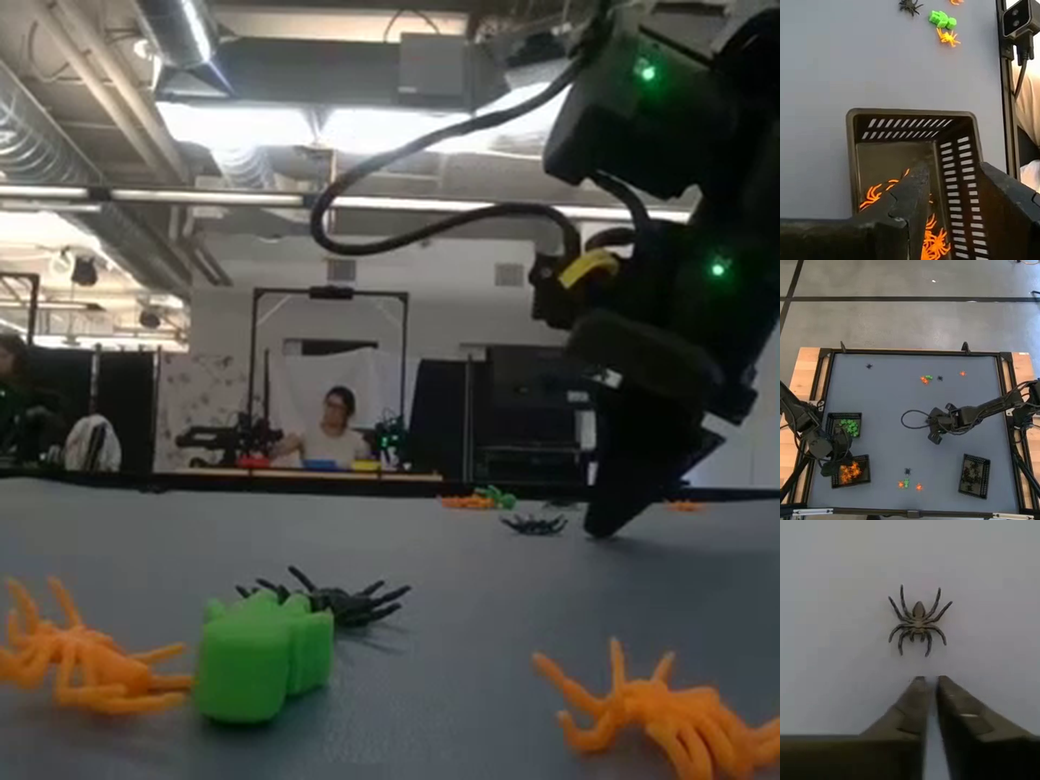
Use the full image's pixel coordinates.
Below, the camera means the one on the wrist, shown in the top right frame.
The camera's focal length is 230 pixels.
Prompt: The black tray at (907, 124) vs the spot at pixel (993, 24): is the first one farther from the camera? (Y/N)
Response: N.

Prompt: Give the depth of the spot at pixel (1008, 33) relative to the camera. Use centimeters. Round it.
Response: The camera is 32 centimeters from the spot at pixel (1008, 33).

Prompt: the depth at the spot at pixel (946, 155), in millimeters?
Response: About 229 millimeters from the camera.

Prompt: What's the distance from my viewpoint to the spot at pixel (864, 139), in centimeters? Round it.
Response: Its depth is about 21 centimeters.

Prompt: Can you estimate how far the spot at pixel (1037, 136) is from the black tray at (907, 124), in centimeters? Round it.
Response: About 69 centimeters.

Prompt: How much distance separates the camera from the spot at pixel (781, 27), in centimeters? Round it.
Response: Around 21 centimeters.

